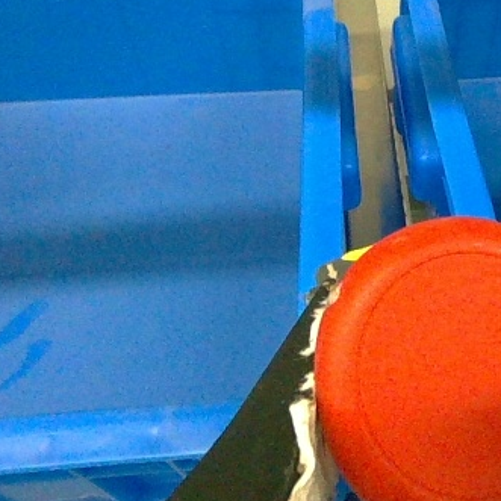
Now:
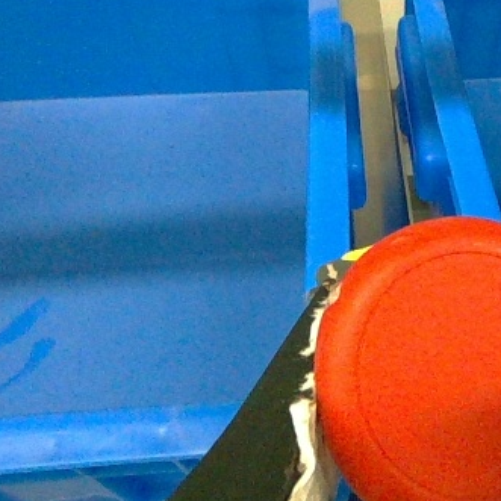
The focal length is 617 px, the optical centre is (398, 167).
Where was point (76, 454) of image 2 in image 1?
[69, 455]
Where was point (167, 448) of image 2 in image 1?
[160, 449]
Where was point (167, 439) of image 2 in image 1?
[160, 440]
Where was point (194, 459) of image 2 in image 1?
[189, 459]
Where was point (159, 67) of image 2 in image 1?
[156, 68]
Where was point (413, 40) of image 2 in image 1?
[408, 40]
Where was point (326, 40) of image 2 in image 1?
[320, 40]
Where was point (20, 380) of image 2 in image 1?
[17, 381]
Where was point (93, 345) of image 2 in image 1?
[89, 346]
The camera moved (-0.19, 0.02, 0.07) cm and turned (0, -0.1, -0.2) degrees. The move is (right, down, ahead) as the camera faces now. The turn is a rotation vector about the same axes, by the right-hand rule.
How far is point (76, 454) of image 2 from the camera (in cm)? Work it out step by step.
In image 1: (69, 455)
Lens distortion: small
Corrected for the turn = (69, 455) rotated by (0, 0.1, 0.2) degrees = (69, 454)
Disparity in x = 69 − 76 = -7 px, too small to triangulate
Depth by eye ≈ 15.9 cm
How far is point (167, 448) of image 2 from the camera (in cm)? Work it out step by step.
In image 1: (160, 449)
Lens distortion: small
Corrected for the turn = (160, 449) rotated by (0, 0.1, 0.2) degrees = (160, 448)
Disparity in x = 160 − 167 = -7 px, too small to triangulate
Depth by eye ≈ 16.1 cm
